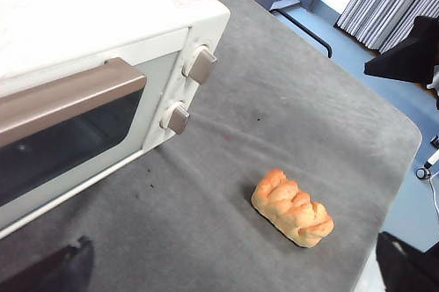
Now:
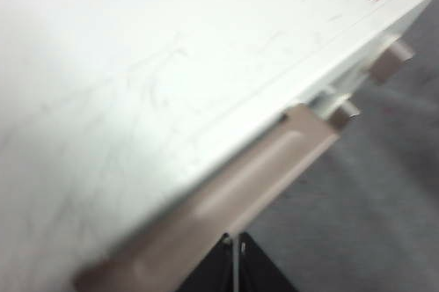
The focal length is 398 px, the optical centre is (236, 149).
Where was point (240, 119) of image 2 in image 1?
[65, 47]
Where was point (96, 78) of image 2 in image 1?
out of view
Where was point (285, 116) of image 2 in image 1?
[106, 62]
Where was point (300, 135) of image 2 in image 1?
[116, 73]
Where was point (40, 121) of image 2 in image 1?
out of view
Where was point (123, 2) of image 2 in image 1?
out of view
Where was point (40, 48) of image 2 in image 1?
out of view
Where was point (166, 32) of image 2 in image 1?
out of view
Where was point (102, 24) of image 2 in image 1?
out of view
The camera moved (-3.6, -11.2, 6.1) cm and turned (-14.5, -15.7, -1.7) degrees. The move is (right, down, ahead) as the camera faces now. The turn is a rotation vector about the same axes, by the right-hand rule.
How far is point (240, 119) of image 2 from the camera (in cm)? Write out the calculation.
Same point in image 1: (65, 47)
Lens distortion: small
Corrected for the turn = (65, 47) rotated by (14.5, 15.7, 1.7) degrees = (178, -61)
Disparity in y = -61 - 119 = -180 px
Pixels from centre = -61 - 149 = -210 px
Depth = (focal length · move down - pixels from centre · move ahead) / disparity = (398 · (-11.2) - (-210) · 6.1) / (-180) = (-4457.6 - (-1281)) / (-180) = -3176.6 / (-180) = 17.6 cm
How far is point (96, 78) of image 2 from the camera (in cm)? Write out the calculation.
Same point in image 1: out of view, so can't triangulate
Estimated depth ≈ 16.9 cm
